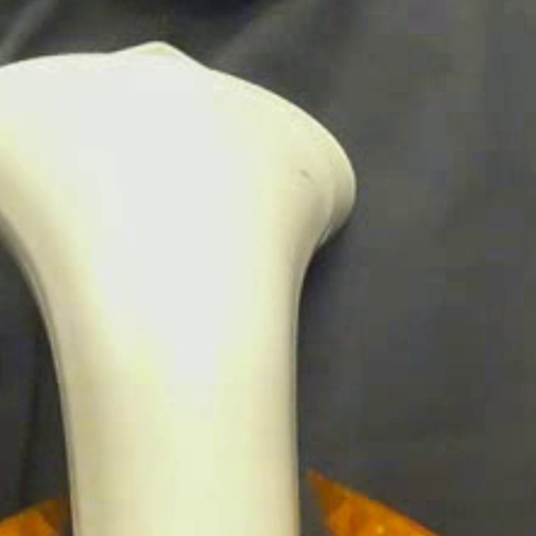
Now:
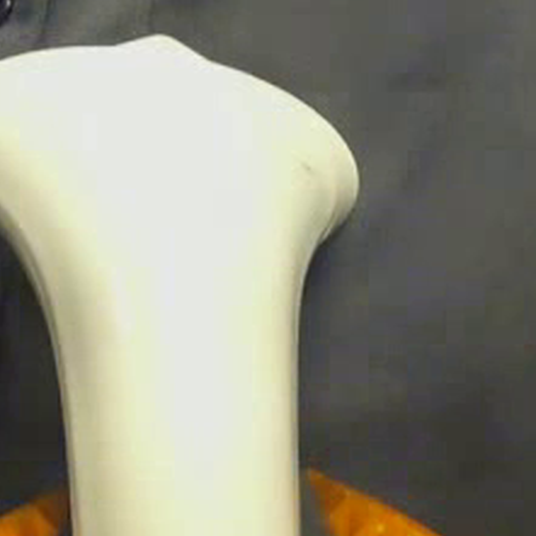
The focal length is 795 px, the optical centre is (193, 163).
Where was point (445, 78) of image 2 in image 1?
[469, 432]
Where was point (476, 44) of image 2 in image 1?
[503, 391]
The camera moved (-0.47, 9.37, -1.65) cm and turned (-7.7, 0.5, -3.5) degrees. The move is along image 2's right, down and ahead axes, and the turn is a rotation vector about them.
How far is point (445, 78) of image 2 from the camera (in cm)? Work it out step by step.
Match in image 1: (469, 432)
Lens distortion: too large to triangulate
Depth by eye ≈ 23.3 cm
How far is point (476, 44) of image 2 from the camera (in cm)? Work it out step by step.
Match in image 1: (503, 391)
Lens distortion: too large to triangulate
Depth by eye ≈ 23.3 cm
